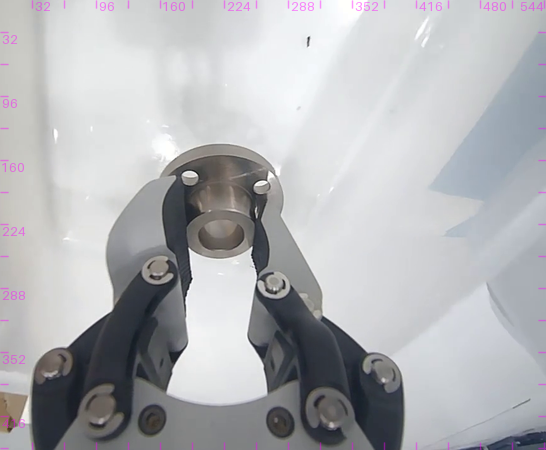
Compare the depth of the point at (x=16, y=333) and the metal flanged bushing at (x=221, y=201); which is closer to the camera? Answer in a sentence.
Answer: That's the metal flanged bushing at (x=221, y=201).
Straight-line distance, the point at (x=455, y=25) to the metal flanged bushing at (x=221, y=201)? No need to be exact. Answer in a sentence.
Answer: It's about 14 centimetres.
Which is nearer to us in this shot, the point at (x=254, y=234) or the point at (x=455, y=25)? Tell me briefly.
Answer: The point at (x=254, y=234), it seems.
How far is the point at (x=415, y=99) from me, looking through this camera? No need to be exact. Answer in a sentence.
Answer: I'd say 18 centimetres.
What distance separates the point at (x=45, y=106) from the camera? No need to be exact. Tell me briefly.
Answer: 14 centimetres from the camera.
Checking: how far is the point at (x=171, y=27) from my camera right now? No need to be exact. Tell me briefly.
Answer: Looks like 13 centimetres.
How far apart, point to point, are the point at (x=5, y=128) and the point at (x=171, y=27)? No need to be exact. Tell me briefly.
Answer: Best guess: 11 centimetres.
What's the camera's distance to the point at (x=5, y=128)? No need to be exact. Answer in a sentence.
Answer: That's 14 centimetres.
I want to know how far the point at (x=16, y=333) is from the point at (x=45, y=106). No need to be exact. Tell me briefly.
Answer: Just about 14 centimetres.
